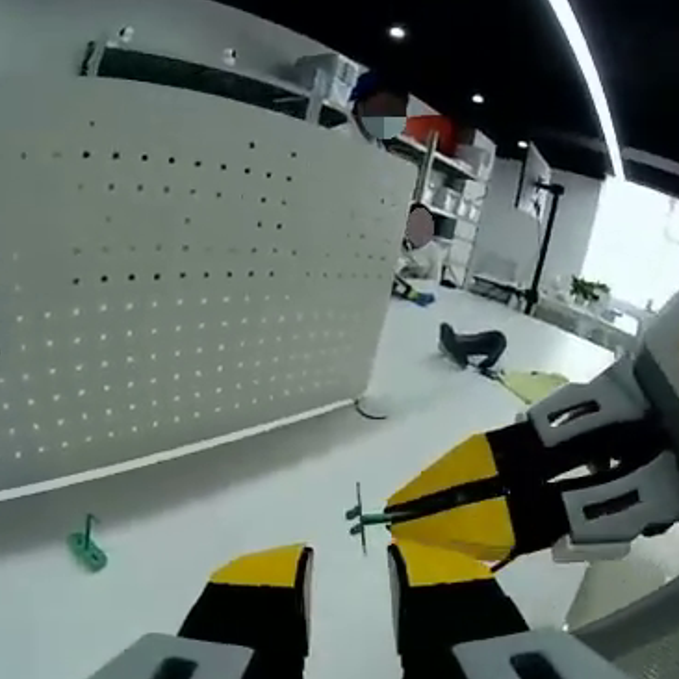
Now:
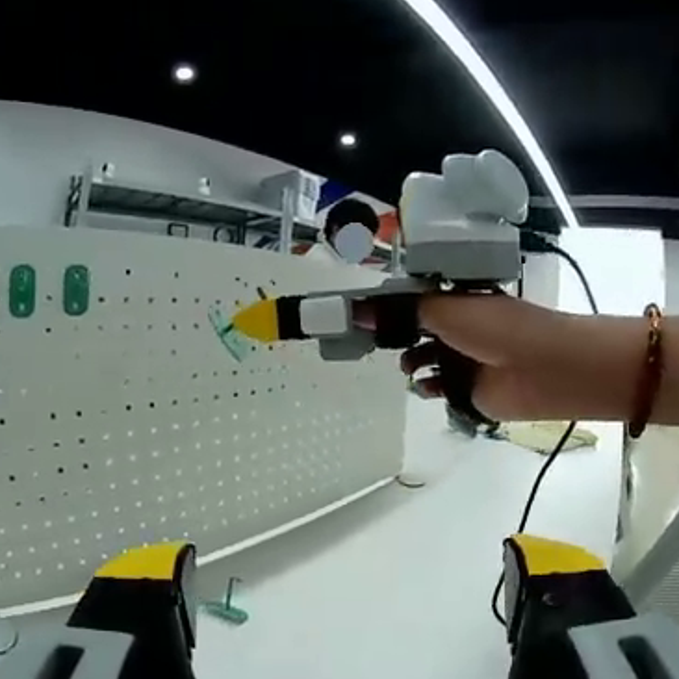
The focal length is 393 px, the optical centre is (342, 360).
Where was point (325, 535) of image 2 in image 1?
[240, 465]
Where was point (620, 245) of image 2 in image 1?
[663, 212]
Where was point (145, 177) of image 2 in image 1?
[171, 44]
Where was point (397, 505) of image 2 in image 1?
[343, 440]
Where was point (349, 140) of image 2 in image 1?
[399, 32]
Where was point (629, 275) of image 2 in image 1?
[665, 244]
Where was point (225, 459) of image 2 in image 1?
[115, 358]
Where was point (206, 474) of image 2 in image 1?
[90, 374]
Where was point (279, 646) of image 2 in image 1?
[128, 611]
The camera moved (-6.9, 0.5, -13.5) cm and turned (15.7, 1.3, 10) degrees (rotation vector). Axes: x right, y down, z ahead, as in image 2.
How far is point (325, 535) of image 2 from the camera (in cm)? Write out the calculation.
Same point in image 1: (240, 465)
Lens distortion: too large to triangulate
Estimated depth ≈ 50.4 cm
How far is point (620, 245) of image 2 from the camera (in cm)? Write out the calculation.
Same point in image 1: (663, 212)
Lens distortion: too large to triangulate
Estimated depth ≈ 450.1 cm
